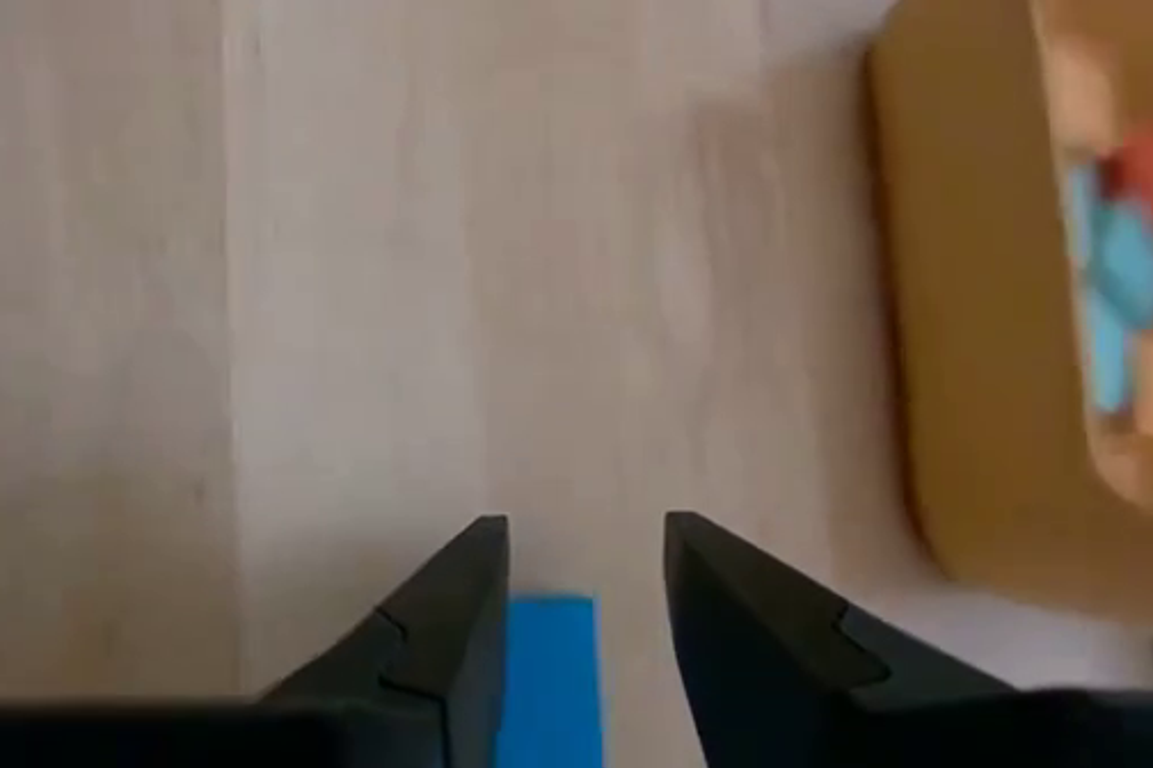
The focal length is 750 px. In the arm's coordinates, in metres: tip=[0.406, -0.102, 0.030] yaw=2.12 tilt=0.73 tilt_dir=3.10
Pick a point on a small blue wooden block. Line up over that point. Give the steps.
Small blue wooden block: pixel (1133, 250)
Spot straight below the gripper: (471, 552)
Offset right in the image ≈ 0.196 m
Offset up in the image ≈ 0.090 m
Image right, in the arm's axes = (cos(yaw), sin(yaw)) = (cos(2.12), sin(2.12)) = (-0.522, 0.853)
Image up, in the arm's axes = (-sin(yaw), cos(yaw)) = (-0.853, -0.522)
Move = offset right · image right + offset up · image up = 0.196 · (-0.522, 0.853) + 0.090 · (-0.853, -0.522) = (-0.179, 0.120) m
Goal = tip + move = (0.406, -0.102) + (-0.179, 0.120) = (0.227, 0.018) m
Distance to move = √((-0.179)² + 0.120²) = 0.216 m
Lined up before the move (within 0.02 m)? 0.216 ≥ 0.02, so no
